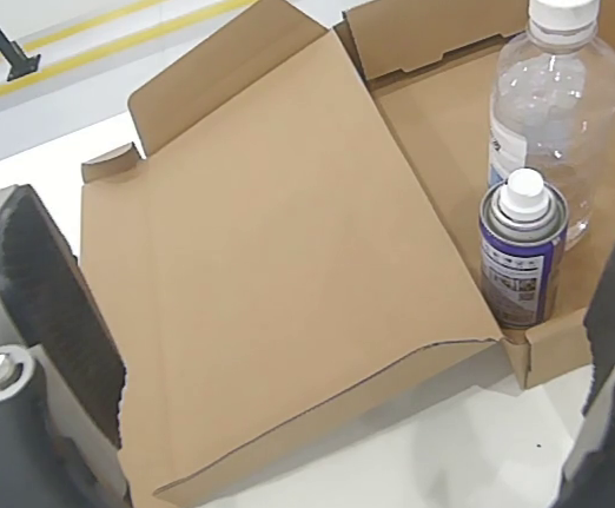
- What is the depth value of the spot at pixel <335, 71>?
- 43.0 cm
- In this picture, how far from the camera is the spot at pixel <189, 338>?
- 38.9 cm
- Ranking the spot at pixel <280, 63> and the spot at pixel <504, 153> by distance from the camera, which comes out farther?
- the spot at pixel <280, 63>
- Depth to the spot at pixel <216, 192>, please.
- 44.1 cm
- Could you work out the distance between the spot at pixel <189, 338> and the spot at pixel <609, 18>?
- 41.5 cm
